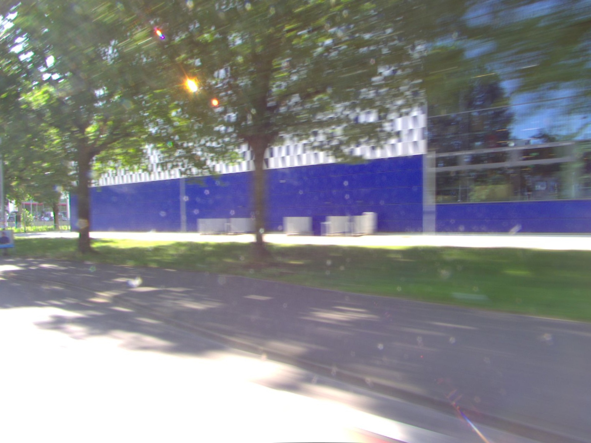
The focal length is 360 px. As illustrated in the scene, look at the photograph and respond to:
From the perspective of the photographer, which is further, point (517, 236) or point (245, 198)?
point (245, 198)

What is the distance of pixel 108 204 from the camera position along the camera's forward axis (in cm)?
4025

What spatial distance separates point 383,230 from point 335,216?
11.9 feet

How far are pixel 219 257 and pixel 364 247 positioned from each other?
19.6ft

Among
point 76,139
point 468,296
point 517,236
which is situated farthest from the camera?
point 517,236

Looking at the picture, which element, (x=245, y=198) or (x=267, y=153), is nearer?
(x=267, y=153)

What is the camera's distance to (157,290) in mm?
8380

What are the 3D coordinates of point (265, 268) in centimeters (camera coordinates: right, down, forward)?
(-88, 136, 1093)

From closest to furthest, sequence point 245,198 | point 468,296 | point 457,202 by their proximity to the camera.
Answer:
1. point 468,296
2. point 457,202
3. point 245,198

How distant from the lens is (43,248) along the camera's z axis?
68.5ft

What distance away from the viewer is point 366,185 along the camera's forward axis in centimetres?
2423

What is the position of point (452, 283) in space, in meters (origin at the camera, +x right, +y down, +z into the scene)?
(3.18, 1.20, 7.13)

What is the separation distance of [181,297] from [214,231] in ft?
72.8

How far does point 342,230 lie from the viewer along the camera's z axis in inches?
936

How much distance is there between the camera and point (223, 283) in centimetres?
880

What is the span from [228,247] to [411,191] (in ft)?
39.1

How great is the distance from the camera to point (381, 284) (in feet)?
24.9

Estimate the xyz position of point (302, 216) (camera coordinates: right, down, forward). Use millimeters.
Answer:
(533, -338, 26992)

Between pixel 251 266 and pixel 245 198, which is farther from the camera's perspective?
pixel 245 198

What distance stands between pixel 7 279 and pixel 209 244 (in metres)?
9.12

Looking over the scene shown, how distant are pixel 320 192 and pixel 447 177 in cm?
1134

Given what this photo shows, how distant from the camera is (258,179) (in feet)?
37.5

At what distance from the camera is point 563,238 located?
55.0ft
